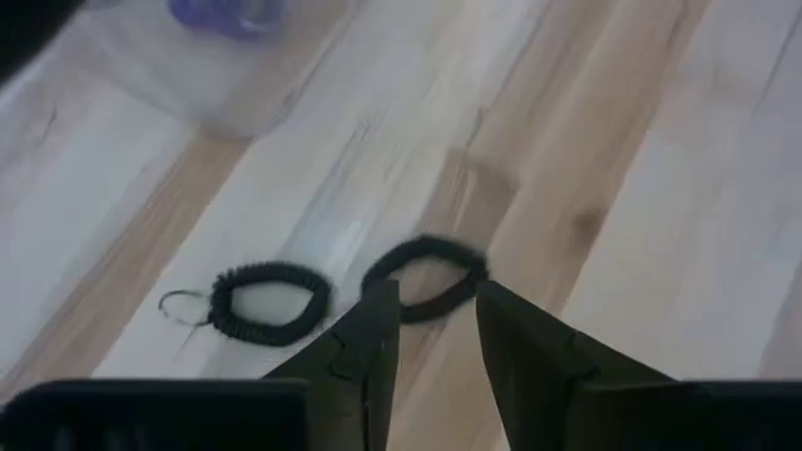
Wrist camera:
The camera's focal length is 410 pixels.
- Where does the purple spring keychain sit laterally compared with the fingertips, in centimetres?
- left: 9.9 cm
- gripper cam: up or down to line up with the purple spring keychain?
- up
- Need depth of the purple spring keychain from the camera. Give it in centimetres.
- 22.5 cm
